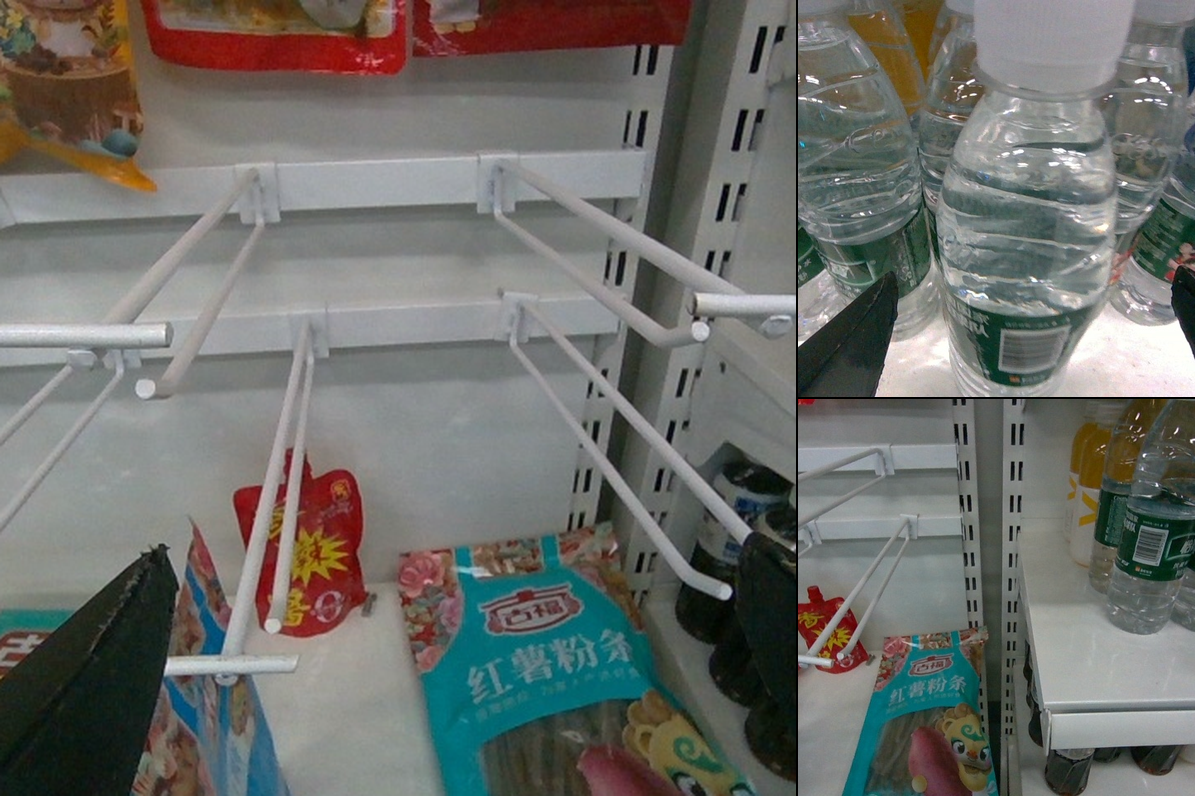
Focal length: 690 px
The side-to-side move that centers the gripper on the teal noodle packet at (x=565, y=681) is 11.5 centimetres right.
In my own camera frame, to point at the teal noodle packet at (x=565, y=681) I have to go down.
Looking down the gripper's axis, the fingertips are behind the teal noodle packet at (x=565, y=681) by 24.4 centimetres.
